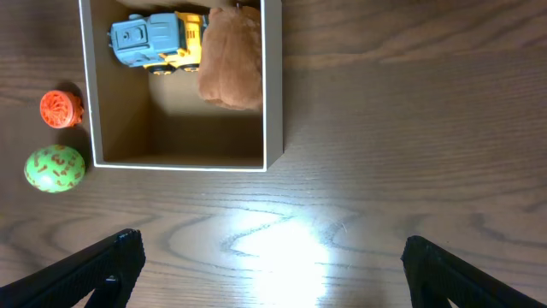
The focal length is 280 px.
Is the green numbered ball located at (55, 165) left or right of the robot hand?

left

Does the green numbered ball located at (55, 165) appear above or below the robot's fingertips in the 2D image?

Above.

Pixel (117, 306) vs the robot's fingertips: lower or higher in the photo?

Lower.

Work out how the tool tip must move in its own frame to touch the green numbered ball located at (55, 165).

Left 11.4 in, down 3.8 in, forward 9.9 in.

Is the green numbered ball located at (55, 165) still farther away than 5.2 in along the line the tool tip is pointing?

Yes.

